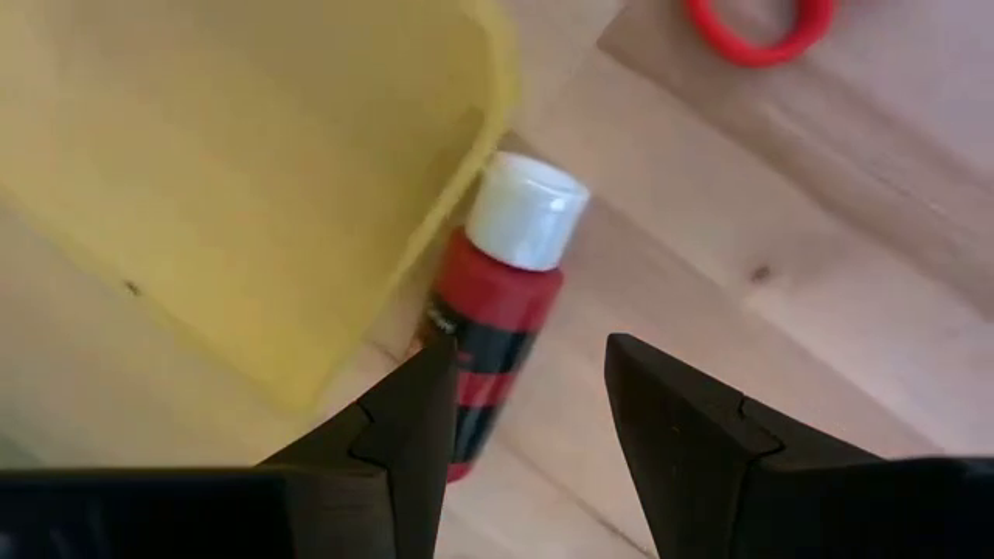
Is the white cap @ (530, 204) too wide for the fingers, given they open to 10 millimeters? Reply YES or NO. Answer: YES
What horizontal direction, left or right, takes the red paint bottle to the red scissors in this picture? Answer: right
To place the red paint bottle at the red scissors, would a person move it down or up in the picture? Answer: up
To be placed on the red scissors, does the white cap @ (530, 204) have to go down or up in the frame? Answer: up
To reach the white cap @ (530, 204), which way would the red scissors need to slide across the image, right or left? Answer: left
